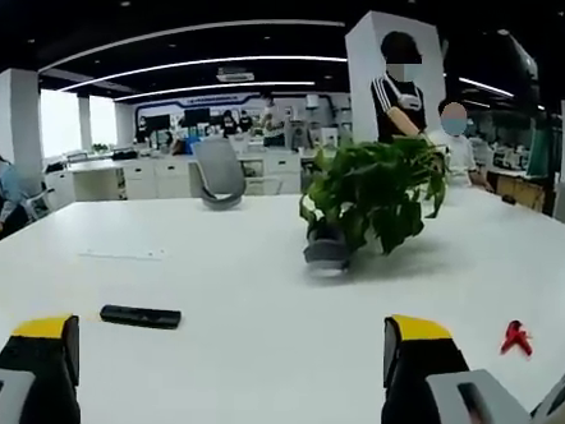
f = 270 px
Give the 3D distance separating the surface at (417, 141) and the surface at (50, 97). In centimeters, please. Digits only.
562.9

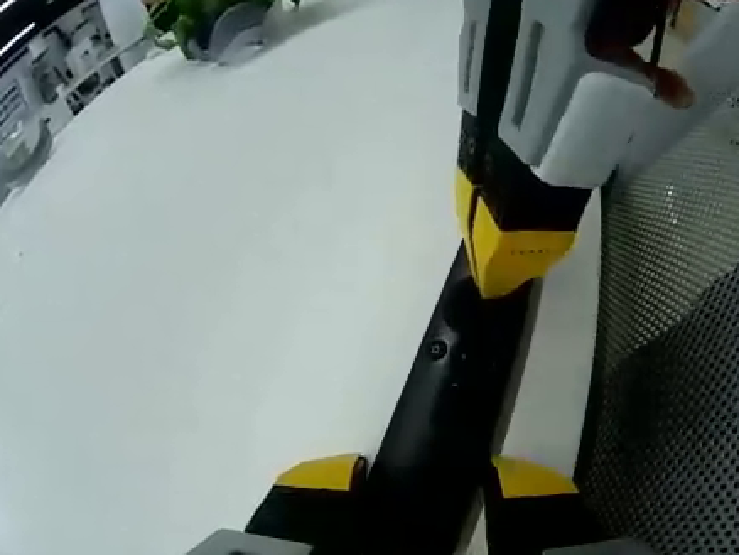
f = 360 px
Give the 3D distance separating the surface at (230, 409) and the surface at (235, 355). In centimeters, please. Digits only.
2.8

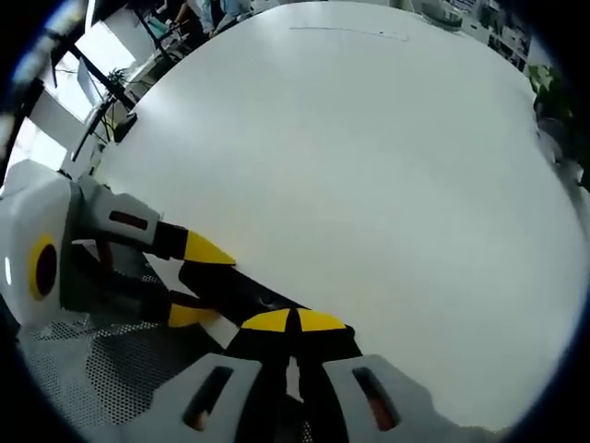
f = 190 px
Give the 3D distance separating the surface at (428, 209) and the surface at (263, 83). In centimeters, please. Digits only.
27.1

